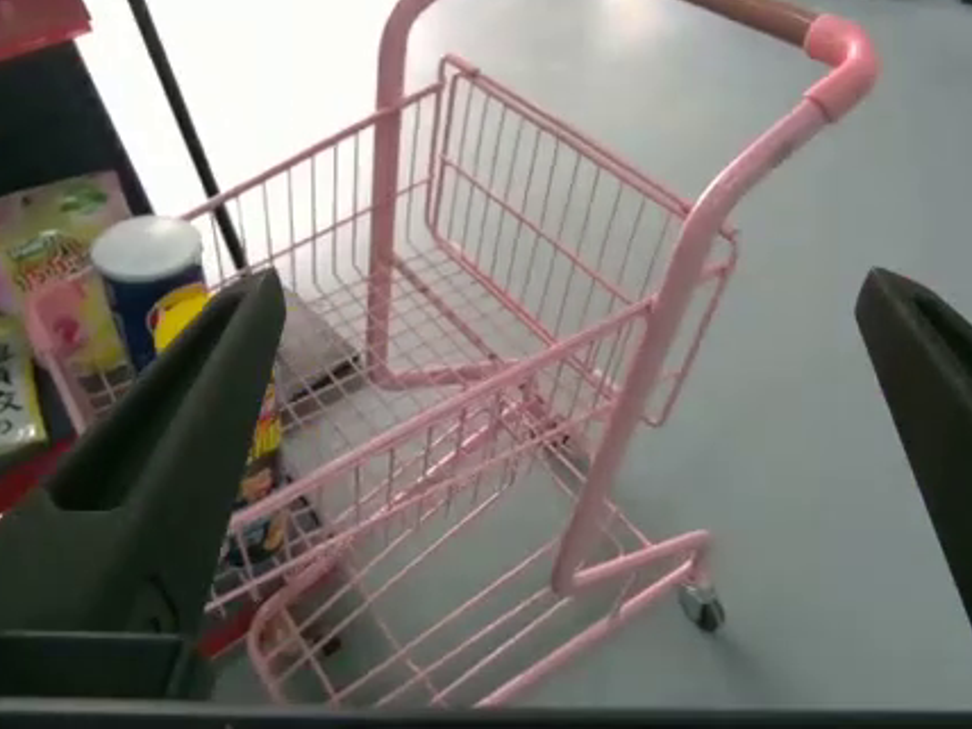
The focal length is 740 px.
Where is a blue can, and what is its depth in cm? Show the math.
Location: (151, 248)
Endpoints: (110, 303), (201, 269)
Apparent size = √((201 − 110)² + (303 − 269)²) = 97 px
Real size ≈ 6.1 cm
Depth = focal length × real size / apparent size = 740 × 6.1 / 97 = 46.5 cm
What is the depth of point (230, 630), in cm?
97.9
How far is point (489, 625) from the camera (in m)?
1.050
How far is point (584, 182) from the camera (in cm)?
176.6
